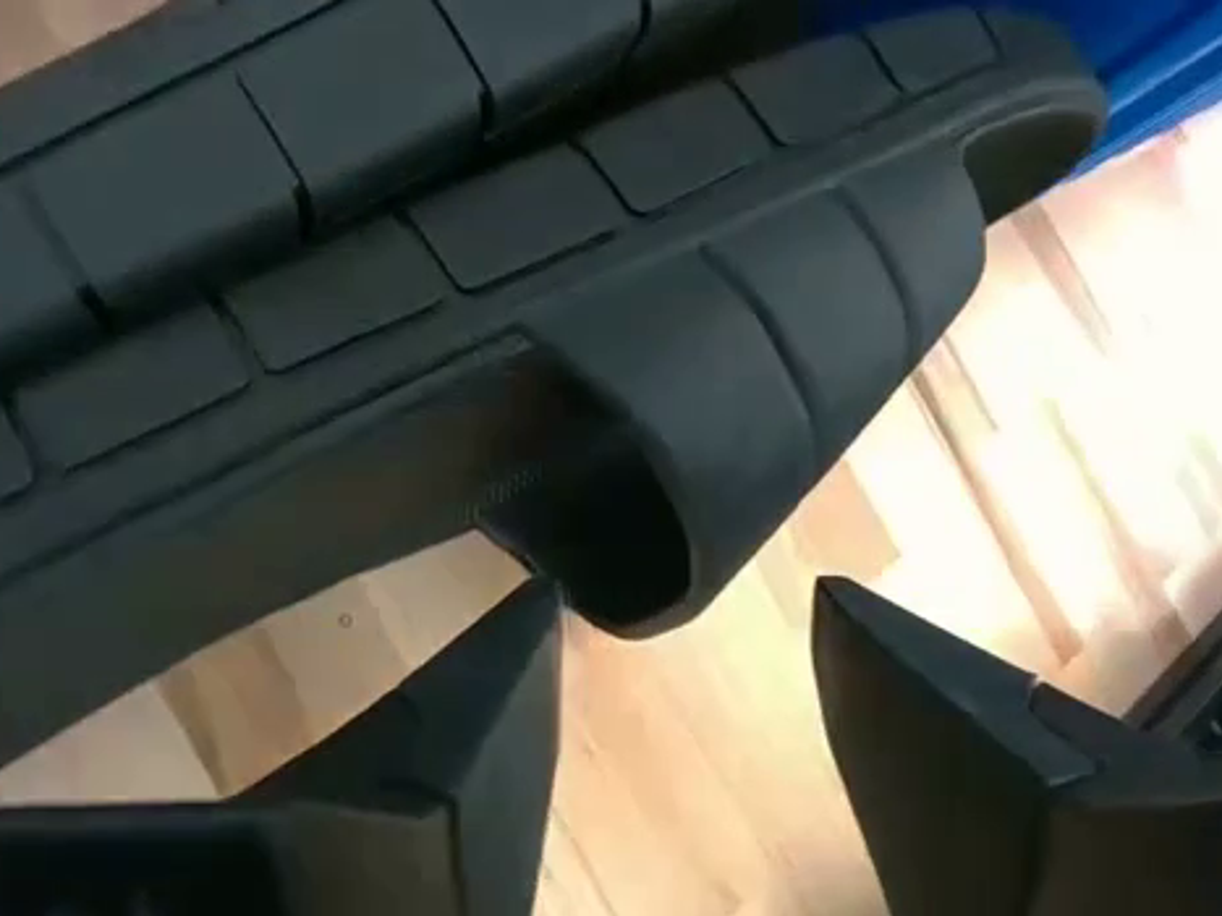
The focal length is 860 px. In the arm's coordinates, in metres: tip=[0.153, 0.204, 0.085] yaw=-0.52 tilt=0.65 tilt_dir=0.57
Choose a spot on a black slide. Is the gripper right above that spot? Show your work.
Black slide: at (58, 535)
Going straight down, the gripper lands at: (531, 628)
Gap right in the image ≈ -0.077 m
Gap up in the image ≈ 0.008 m
Image right, in the arm's axes = (cos(yaw), sin(yaw)) = (cos(-0.52), sin(-0.52)) = (0.868, -0.497)
Image up, in the arm's axes = (-sin(yaw), cos(yaw)) = (0.497, 0.868)
Move = gap right × image right + gap up × image up = -0.077 × (0.868, -0.497) + 0.008 × (0.497, 0.868) = (-0.063, 0.045) m
New position = tip + move = (0.153, 0.204) + (-0.063, 0.045) = (0.090, 0.249) m
Distance to move = √((-0.063)² + 0.045²) = 0.077 m
Lined up (within 0.02 m)? 0.077 ≥ 0.02, so no
